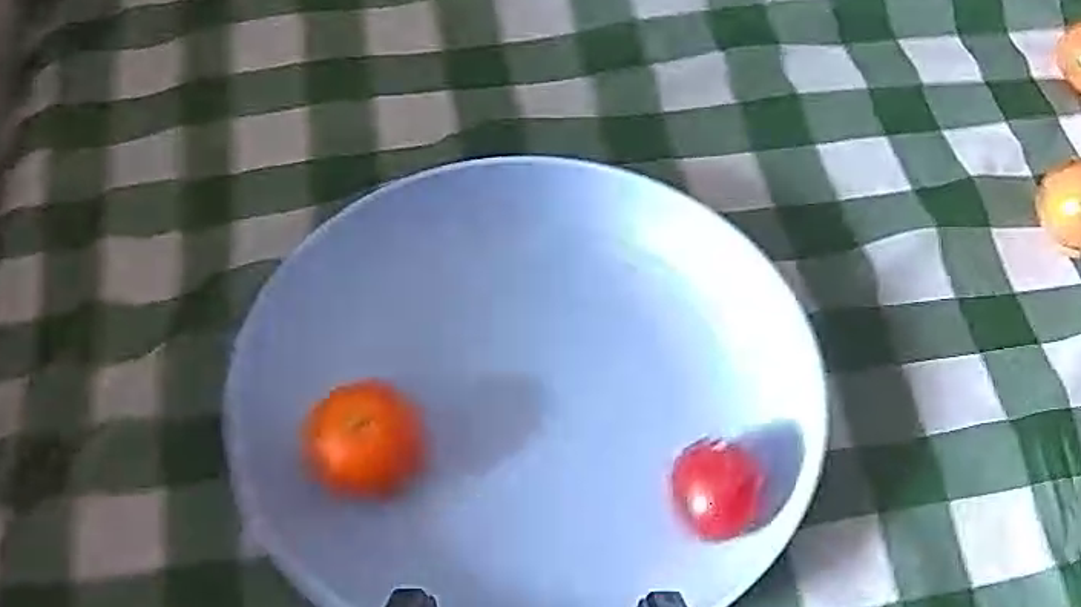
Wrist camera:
From the camera's view, a person staring at the orange fruit at (365, 429) hears 'look at the tomato at (715, 485)'. Which way do they turn, right or left? Answer: right
As the camera sees it, on which side, right or left, is the tomato at (715, 485) free to be touched without a sideways swipe also catching the orange fruit at (365, 429)? Answer: right
